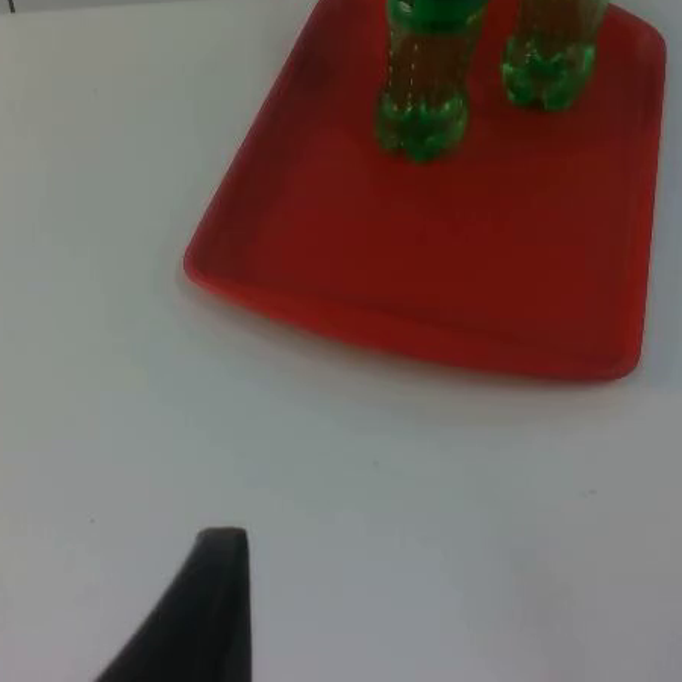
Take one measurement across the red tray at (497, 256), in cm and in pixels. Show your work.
Physical size: about 25.6 cm
Edge pixels: (249, 134), (653, 197)
Size in pixels = sqrt((653 - 249)^2 + (197 - 134)^2) = 409 px
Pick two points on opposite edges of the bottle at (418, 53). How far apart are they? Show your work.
Physical size: about 4.9 cm
Edge pixels: (388, 50), (470, 59)
Size in pixels = sqrt((470 - 388)^2 + (59 - 50)^2) = 82 px
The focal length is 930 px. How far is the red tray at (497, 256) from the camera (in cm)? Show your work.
Distance = focal length * physical size / size in pixels = 930 * 25.6 / 409 = 58.2 cm
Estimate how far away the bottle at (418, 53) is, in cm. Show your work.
Distance = focal length * physical size / size in pixels = 930 * 4.9 / 82 = 55.6 cm
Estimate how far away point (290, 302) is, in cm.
50.1
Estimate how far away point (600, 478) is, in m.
0.46
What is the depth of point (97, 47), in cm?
69.7
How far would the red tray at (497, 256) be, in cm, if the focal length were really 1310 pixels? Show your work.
Distance = focal length * physical size / size in pixels = 1310 * 25.6 / 409 = 82.0 cm
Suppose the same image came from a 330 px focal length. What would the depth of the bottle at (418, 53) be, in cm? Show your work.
Distance = focal length * physical size / size in pixels = 330 * 4.9 / 82 = 19.7 cm
